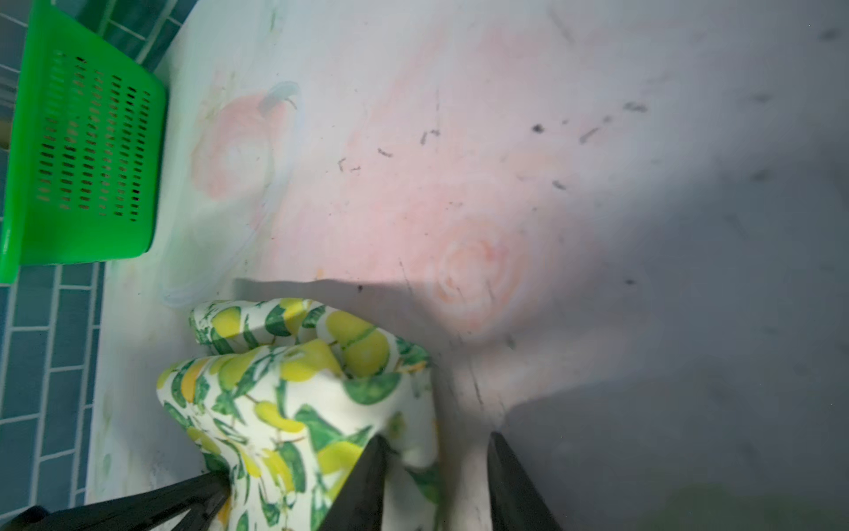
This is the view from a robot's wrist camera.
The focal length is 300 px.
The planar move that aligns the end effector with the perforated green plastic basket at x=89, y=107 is 13.1 in left and 3.6 in up.
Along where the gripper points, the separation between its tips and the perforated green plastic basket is 10.4 in.
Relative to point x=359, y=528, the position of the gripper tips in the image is higher.
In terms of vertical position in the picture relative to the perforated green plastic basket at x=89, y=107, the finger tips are further down.
